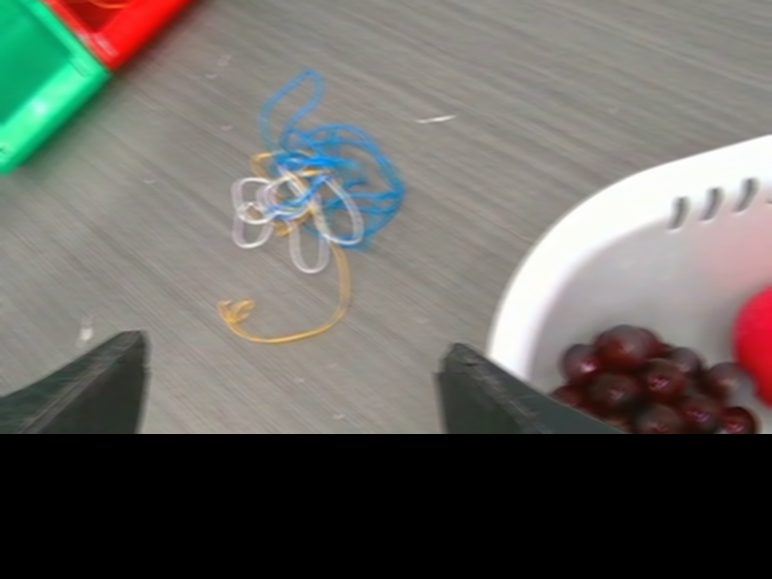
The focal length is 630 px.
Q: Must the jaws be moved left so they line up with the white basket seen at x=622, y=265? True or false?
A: false
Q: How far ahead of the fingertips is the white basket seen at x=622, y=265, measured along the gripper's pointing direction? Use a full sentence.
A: Along the tool axis, the white basket seen at x=622, y=265 sits beyond the tool tip by 84 millimeters.
